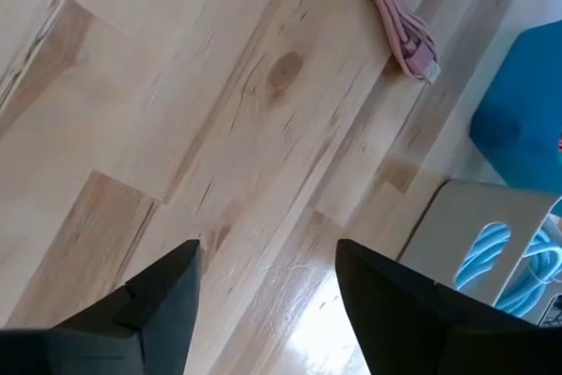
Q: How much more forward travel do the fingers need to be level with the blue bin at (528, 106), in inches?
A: approximately 6.9 in
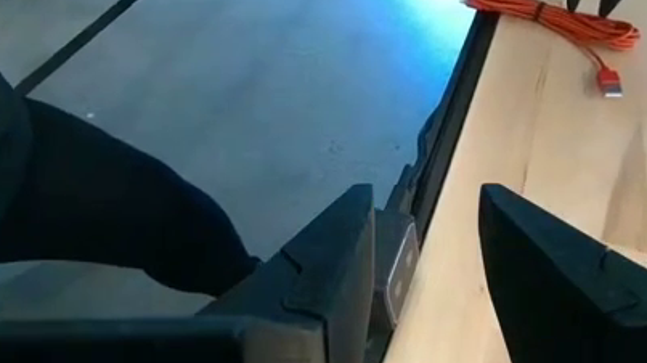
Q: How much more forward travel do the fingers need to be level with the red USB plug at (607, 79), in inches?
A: approximately 11.5 in
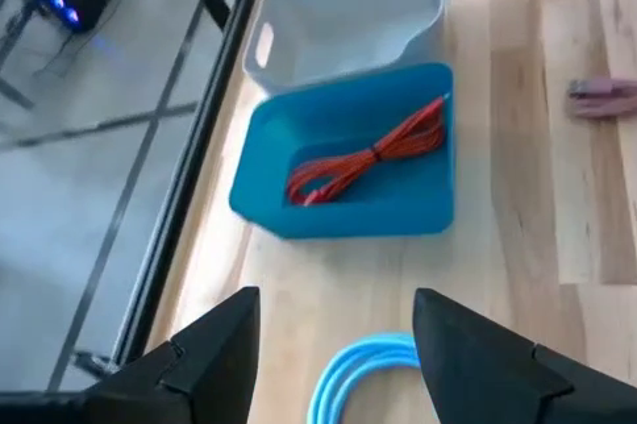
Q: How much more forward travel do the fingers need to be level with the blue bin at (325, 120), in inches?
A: approximately 13.6 in
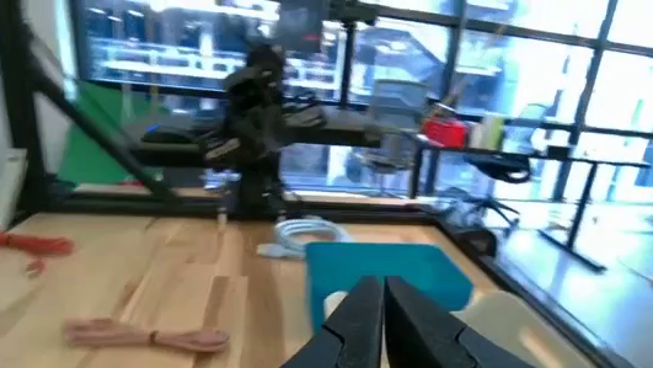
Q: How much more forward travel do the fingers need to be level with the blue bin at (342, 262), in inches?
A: approximately 14.4 in
